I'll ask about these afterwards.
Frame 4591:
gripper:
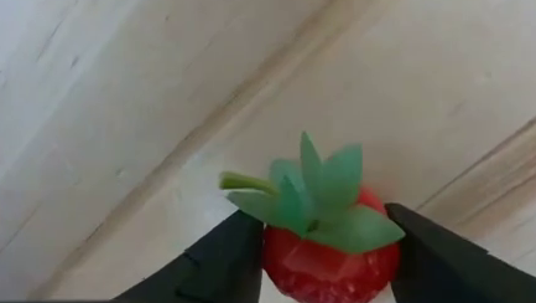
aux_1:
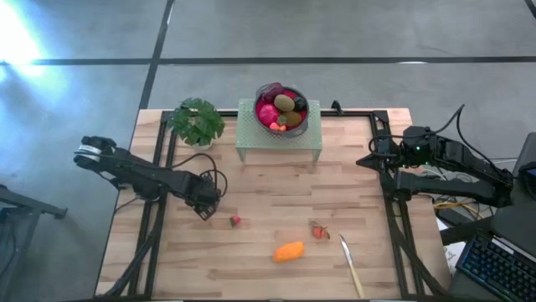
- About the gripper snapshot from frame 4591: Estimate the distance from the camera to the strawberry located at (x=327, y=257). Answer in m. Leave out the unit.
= 0.084
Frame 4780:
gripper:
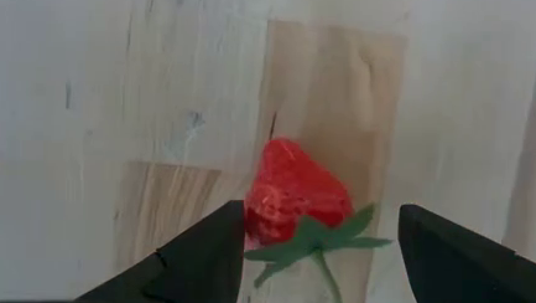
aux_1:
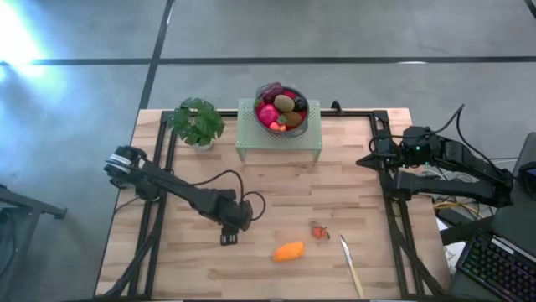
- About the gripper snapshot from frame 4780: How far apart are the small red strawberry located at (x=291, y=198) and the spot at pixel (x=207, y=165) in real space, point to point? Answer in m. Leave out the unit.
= 0.036
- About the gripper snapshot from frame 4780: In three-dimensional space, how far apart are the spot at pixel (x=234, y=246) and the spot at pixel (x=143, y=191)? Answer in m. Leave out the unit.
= 0.051
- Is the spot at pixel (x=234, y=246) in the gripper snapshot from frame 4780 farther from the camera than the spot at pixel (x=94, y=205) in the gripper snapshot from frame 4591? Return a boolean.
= False
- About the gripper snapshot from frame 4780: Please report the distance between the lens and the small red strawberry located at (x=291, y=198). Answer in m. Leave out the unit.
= 0.103
